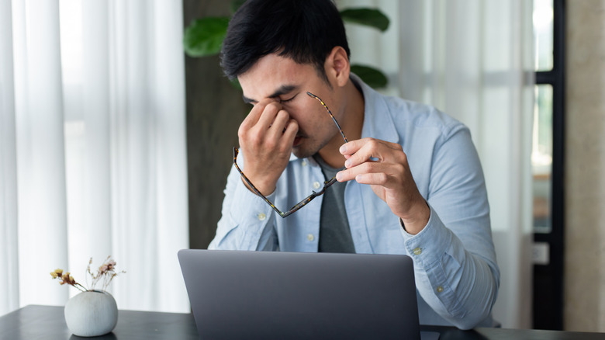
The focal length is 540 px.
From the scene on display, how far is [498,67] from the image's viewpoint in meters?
2.40

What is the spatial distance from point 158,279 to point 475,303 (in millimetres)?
1308

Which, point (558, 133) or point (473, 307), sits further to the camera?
point (558, 133)

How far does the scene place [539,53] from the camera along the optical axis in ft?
8.02

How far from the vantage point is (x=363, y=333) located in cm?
82

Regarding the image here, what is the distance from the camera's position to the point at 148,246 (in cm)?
198

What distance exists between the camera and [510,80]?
2.35 m

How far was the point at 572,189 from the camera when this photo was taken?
2357mm

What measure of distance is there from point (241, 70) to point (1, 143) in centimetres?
65

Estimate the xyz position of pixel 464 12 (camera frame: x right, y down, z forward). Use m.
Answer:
(0.73, -0.71, 2.41)

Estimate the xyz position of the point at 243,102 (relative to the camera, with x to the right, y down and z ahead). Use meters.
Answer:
(-0.30, -0.34, 2.72)

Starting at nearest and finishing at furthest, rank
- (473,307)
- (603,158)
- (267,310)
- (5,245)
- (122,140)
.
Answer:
(267,310) < (473,307) < (5,245) < (122,140) < (603,158)

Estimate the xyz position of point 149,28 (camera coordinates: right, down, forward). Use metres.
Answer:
(-0.58, -0.53, 2.02)

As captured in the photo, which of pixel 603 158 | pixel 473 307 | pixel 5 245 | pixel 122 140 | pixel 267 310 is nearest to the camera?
pixel 267 310

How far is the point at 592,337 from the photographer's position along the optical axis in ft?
3.00

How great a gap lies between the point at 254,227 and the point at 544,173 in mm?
1696

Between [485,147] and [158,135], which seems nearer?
[158,135]

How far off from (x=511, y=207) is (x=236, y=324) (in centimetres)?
182

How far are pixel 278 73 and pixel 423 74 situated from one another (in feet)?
4.65

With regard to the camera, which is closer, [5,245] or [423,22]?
[5,245]

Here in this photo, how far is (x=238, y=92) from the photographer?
2697 millimetres

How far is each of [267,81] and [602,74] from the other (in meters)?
1.61

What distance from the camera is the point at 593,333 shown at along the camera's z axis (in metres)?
0.94
